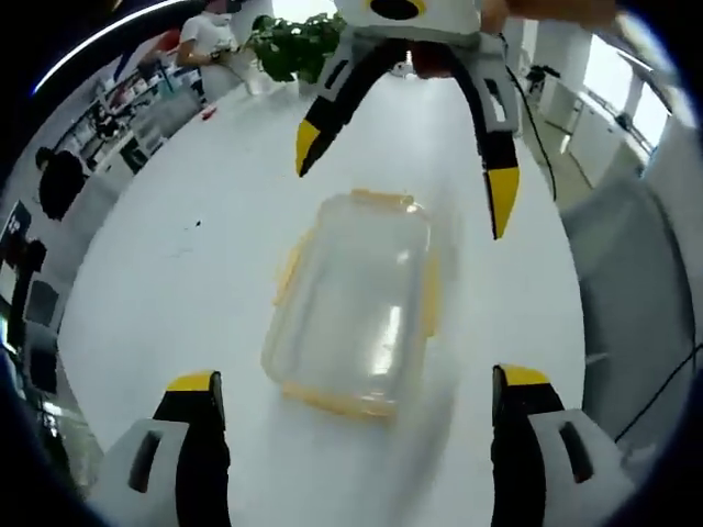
[INFO] straight-line distance the surface at (386, 225) to the white worktop at (177, 286): 30 cm
[INFO] which nearer the surface at (442, 321) vs the surface at (477, 236): the surface at (442, 321)
[INFO] the white worktop at (177, 286) observed depth: 26 cm
